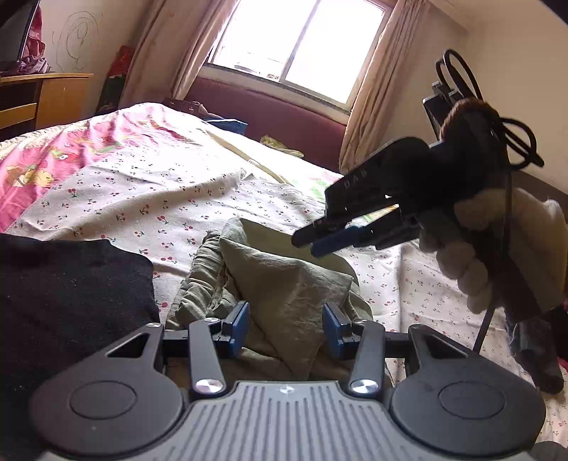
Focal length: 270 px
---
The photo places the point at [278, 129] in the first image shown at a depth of 2.03 m.
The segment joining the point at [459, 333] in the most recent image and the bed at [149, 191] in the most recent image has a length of 0.55 m.
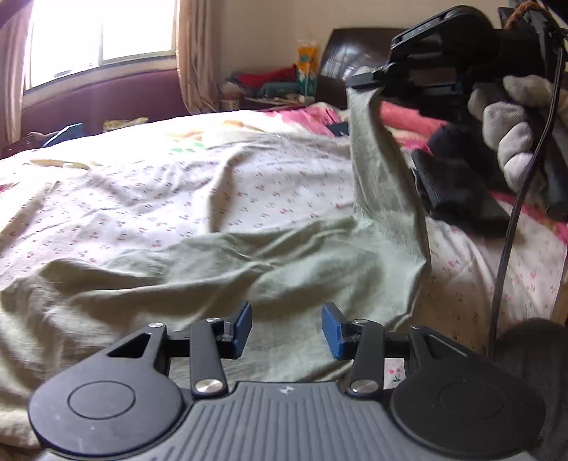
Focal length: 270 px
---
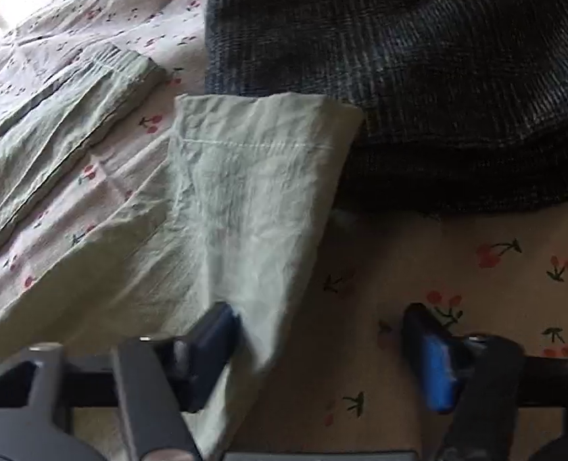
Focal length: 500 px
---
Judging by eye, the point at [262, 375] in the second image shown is 0.16 m from the camera.
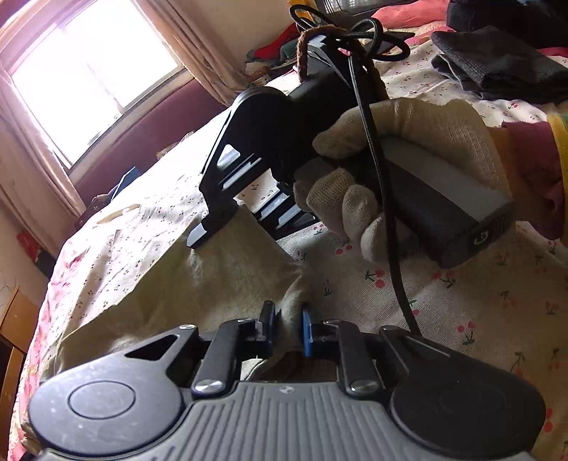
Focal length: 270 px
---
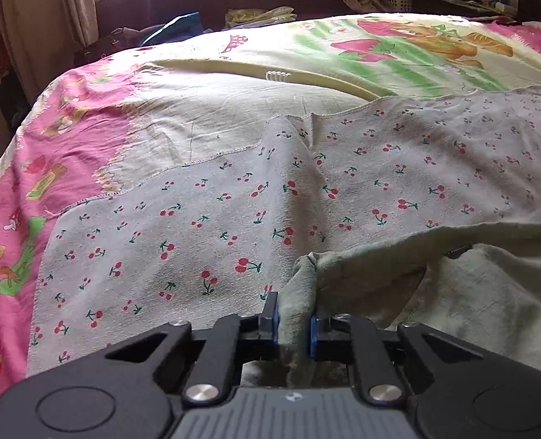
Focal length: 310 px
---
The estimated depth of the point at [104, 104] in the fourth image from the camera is 1.70 m.
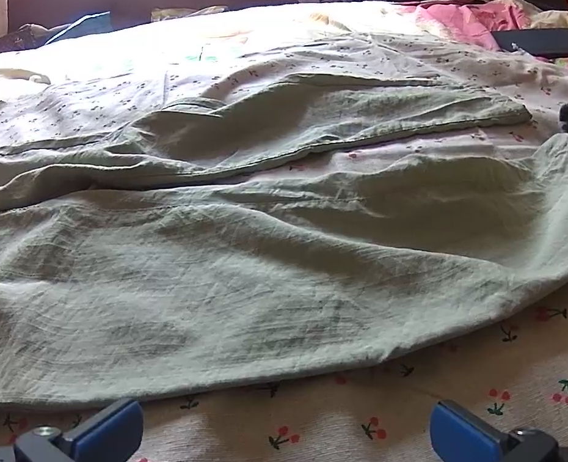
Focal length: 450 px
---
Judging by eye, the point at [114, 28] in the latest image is 1.92 m from the camera.
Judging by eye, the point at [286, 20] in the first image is 1.80 m from the camera.
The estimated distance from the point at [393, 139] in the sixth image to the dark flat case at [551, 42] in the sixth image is 0.63 m.
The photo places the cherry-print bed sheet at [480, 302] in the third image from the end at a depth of 0.12 m.
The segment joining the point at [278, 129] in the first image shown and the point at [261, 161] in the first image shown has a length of 1.40 m.
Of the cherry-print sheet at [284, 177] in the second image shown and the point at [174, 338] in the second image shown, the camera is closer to the point at [174, 338] in the second image shown.
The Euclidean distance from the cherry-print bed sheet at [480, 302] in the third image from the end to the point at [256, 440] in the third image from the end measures 0.14 m.
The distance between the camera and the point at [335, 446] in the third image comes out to 0.14 m.
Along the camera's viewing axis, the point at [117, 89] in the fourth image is 1.68 m out.
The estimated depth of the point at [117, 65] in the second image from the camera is 1.39 m.
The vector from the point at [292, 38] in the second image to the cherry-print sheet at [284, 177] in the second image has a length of 1.90 m.
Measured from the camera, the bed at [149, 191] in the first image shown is 0.33 m away.
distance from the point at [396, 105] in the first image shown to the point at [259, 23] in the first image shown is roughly 1.49 m
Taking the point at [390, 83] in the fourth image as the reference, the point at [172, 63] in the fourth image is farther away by 1.43 m.
